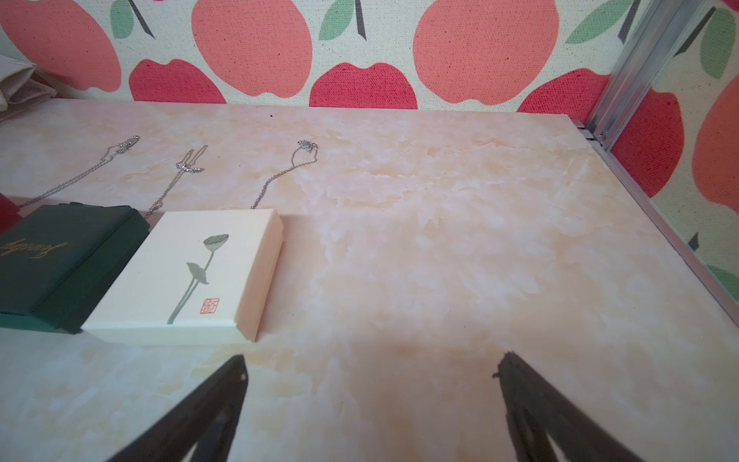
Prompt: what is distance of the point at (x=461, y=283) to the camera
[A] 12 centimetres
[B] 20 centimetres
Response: [B] 20 centimetres

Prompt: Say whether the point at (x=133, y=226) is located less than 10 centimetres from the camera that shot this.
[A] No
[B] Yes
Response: [A] No

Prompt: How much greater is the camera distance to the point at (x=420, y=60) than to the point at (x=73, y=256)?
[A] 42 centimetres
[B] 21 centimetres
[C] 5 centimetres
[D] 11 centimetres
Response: [B] 21 centimetres

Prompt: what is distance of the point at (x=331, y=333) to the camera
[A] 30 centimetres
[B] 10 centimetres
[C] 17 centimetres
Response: [C] 17 centimetres

